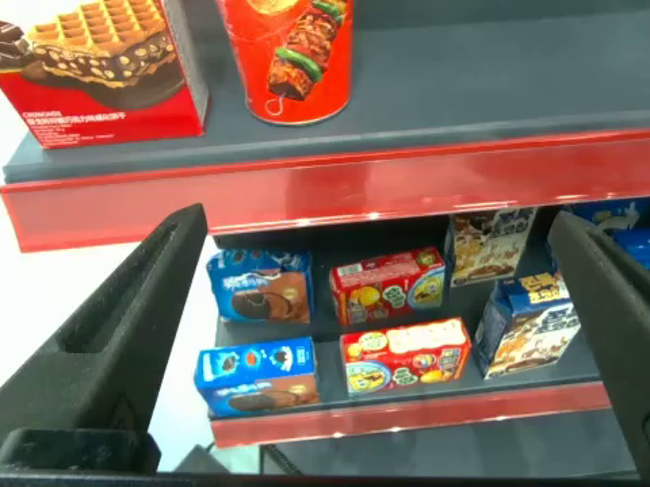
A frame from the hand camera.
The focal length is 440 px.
the point at <260, 215> depth (from camera) (centimetres): 26.4
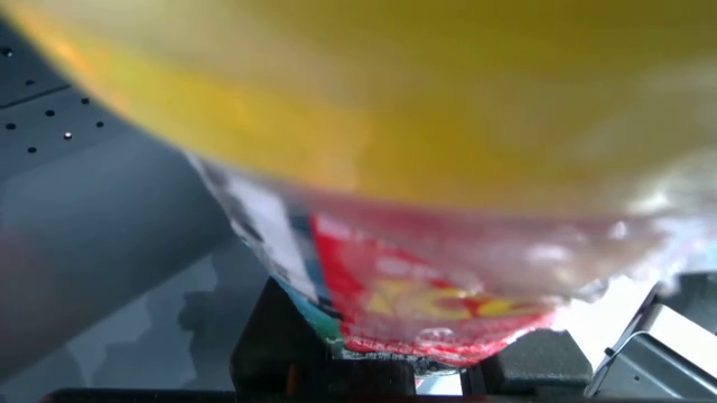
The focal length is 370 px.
the point at <134, 331> depth (from camera) (centimetres): 20.2
